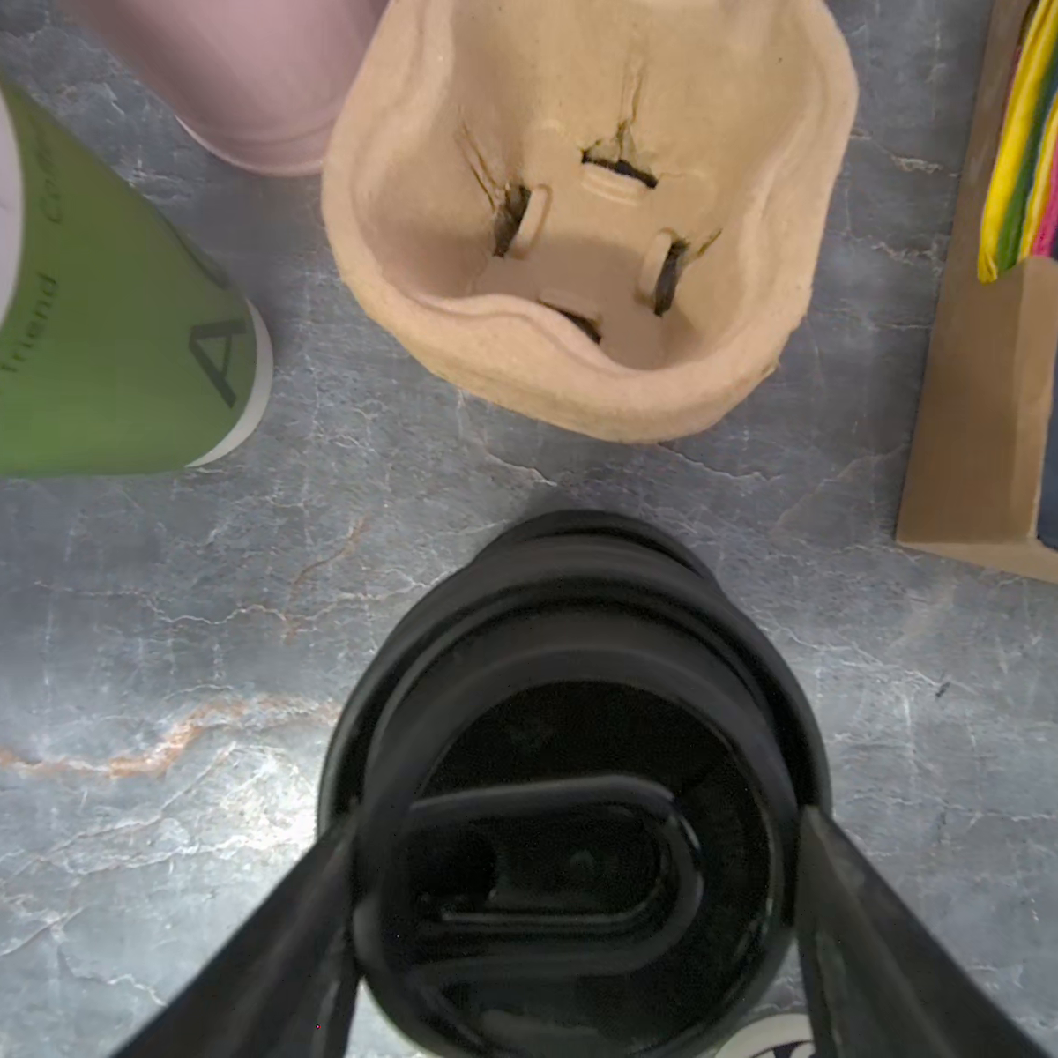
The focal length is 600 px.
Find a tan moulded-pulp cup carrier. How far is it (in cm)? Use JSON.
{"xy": [582, 170], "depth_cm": 16.8}
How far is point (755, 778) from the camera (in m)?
0.088
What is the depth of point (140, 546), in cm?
19.4
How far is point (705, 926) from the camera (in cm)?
9.3
